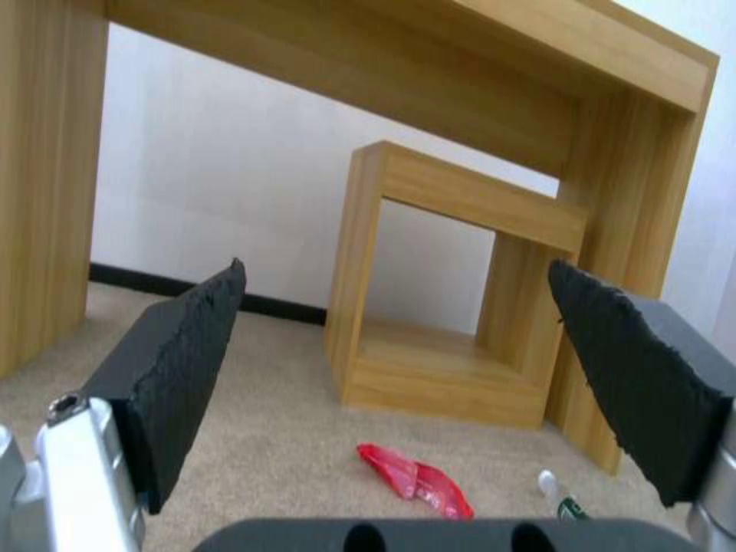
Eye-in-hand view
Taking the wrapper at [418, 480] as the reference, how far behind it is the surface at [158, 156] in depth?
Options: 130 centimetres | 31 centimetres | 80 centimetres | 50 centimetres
50 centimetres
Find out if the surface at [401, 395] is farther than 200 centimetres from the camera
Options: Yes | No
No
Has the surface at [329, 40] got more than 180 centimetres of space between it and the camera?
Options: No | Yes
No
